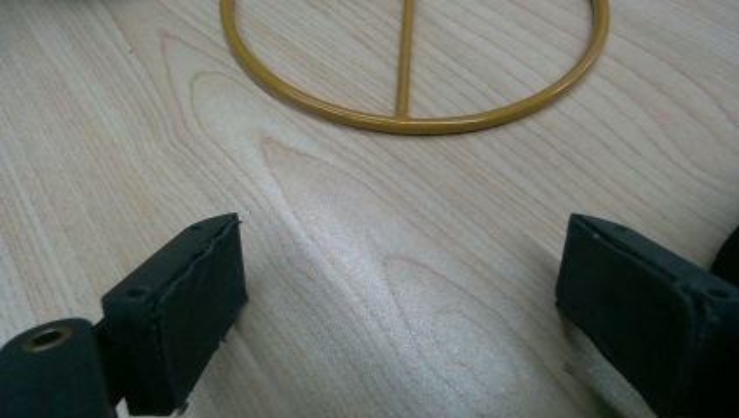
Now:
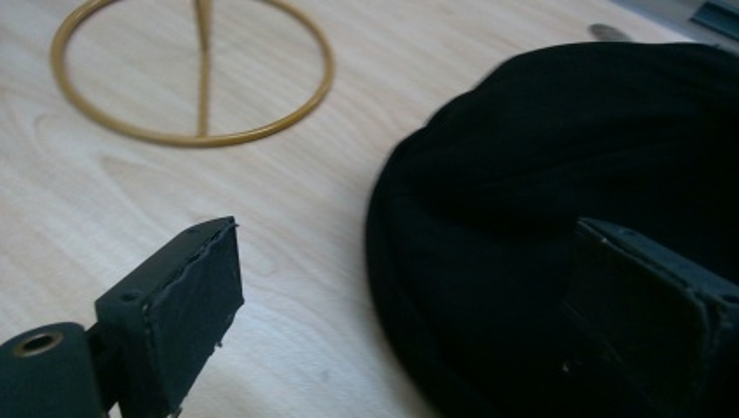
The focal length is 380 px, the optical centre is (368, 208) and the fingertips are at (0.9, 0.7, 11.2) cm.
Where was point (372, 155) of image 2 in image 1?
[687, 177]
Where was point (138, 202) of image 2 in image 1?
[301, 217]
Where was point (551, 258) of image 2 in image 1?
out of view
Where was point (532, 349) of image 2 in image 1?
out of view
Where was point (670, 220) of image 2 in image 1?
out of view
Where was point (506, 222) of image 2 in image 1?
out of view
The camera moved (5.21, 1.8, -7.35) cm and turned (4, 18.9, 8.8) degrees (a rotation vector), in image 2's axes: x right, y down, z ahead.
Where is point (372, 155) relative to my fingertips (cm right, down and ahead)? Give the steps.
Match in image 1: (687, 177)
Lens distortion: small
With the camera's turn undone = (687, 177) rotated by (-4, -18.9, -8.8) degrees = (509, 176)
Parallax in x = 509 - 372 = 137 px
Pixels from centre = 509 - 368 = 141 px
Depth = (focal length · move right - pixels from centre · move ahead) / parallax = (380 · 5.21 - 141 · (-7.35)) / 137 = (1979.8 - (-1036.35)) / 137 = 3016.15 / 137 = 22.0 cm
Right of the camera = (x - centre x) · depth / focal length = (372 - 368) · 22.0 / 380 = 0.2 cm
Down from the camera = (y - centre y) · depth / focal length = (155 - 208) · 22.0 / 380 = -3.1 cm
Offset = (right, down, depth) - fingertips = (0.2, -3.1, 22.0) - (0.9, 0.7, 11.2) = (-0.7, -3.8, 10.8) cm
Between the fingers? no
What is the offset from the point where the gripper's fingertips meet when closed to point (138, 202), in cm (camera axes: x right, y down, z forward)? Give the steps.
Match in image 1: (301, 217)
Lens distortion: small
With the camera's turn undone = (301, 217) rotated by (-4, -18.9, -8.8) degrees = (163, 269)
Parallax in y = 269 - 202 = 67 px
Pixels from centre = 269 - 208 = 61 px
Depth = (focal length · move down - pixels from centre · move ahead) / parallax = (380 · 1.8 - 61 · (-7.35)) / 67 = (684 - (-448.35)) / 67 = 1132.35 / 67 = 16.9 cm
Right of the camera = (x - centre x) · depth / focal length = (138 - 368) · 16.9 / 380 = -10.2 cm
Down from the camera = (y - centre y) · depth / focal length = (202 - 208) · 16.9 / 380 = -0.3 cm
Offset = (right, down, depth) - fingertips = (-10.2, -0.3, 16.9) - (0.9, 0.7, 11.2) = (-11.1, -1.0, 5.7) cm
Between the fingers? no
